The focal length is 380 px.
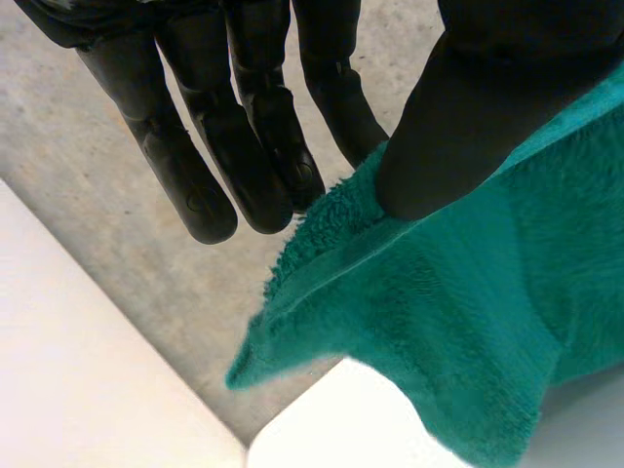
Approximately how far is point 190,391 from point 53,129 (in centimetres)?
52.1

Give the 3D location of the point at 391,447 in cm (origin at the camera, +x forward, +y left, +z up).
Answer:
(49.9, -10.3, -27.5)

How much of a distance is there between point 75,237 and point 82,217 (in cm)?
3.6

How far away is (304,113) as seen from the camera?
2.337ft

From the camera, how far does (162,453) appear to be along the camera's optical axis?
21.01 inches

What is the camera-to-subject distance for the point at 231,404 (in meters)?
0.72

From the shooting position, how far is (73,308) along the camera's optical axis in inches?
22.86

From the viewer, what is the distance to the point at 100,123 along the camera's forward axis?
0.66m

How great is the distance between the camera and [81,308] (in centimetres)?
59.6

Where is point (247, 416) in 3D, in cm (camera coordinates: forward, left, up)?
(73.0, 12.6, -34.4)

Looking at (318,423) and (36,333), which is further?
(318,423)

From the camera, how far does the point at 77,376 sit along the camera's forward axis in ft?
1.64

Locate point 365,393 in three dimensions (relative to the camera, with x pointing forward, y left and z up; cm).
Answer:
(61.6, -8.4, -25.2)

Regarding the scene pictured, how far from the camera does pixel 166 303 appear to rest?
2.284 feet

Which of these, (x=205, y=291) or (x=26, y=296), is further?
(x=205, y=291)

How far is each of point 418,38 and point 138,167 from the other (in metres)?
0.58

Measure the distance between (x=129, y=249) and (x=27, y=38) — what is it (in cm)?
38.7

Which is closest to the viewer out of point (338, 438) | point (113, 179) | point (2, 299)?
point (2, 299)

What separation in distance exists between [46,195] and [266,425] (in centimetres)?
57.5

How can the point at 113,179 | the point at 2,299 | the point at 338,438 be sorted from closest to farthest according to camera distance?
the point at 2,299 < the point at 338,438 < the point at 113,179

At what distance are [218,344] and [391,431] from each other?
349 millimetres

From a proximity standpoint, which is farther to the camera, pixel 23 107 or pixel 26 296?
pixel 23 107

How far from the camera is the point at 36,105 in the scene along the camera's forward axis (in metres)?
0.65
